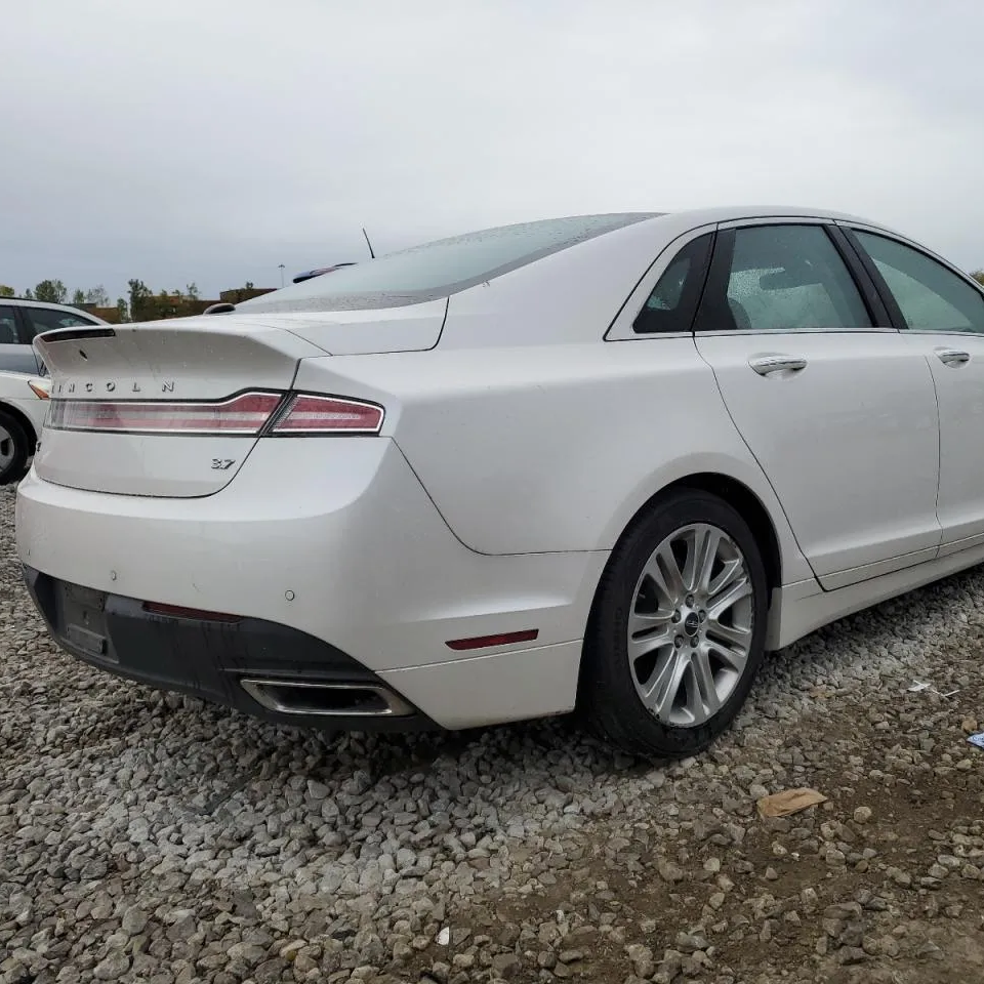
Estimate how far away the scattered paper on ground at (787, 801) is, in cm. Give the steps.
Edges: (758, 811), (823, 795)
Real size: about 17.3 cm
Size in pixels = sqrt((823 - 758)^2 + (811 - 795)^2) = 67 px
Focal length: about 1010 px
Distance from the camera = focal length * real size / size in pixels = 1010 * 17.3 / 67 = 260.8 cm
